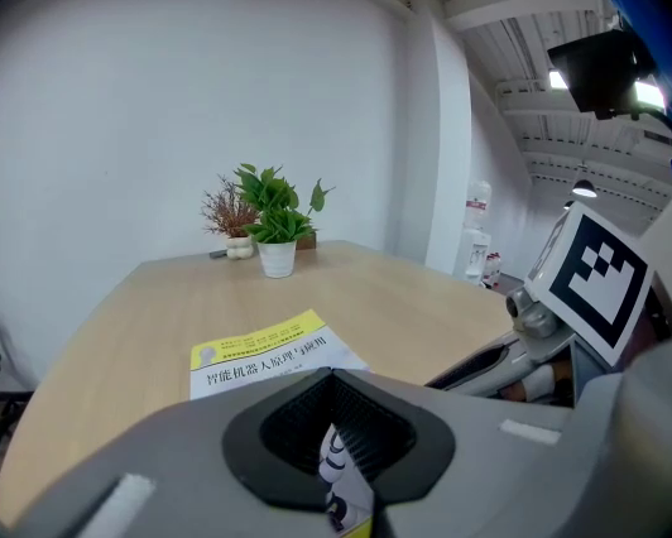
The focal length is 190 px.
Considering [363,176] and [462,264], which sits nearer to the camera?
[363,176]

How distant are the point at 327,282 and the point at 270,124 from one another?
0.778 m

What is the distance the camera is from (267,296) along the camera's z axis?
1.318 feet

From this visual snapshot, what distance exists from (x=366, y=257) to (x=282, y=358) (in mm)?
596

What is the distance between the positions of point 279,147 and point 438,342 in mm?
950

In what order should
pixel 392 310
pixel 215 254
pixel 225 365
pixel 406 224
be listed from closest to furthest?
1. pixel 225 365
2. pixel 392 310
3. pixel 215 254
4. pixel 406 224

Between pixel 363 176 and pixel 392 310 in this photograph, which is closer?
pixel 392 310

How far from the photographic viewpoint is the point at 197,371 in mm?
175

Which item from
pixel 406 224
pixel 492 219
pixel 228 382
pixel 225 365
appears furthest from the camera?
pixel 492 219

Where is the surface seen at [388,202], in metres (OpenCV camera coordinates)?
(0.354, -0.448, 1.232)

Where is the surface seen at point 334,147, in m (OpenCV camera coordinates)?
(-0.005, -0.648, 0.918)

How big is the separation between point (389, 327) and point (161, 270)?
72.5cm

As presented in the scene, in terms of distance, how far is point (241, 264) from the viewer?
59.8 cm

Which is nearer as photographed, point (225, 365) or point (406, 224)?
point (225, 365)

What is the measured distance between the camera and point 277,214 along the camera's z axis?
449mm

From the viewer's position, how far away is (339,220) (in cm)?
107.2

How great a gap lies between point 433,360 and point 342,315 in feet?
0.566

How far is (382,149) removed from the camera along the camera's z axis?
42.55 inches

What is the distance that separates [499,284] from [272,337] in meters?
4.002

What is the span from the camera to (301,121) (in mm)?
786

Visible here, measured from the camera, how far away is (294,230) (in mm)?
476

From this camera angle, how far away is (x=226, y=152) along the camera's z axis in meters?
0.667

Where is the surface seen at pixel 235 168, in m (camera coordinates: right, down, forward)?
(-0.427, -0.438, 0.709)
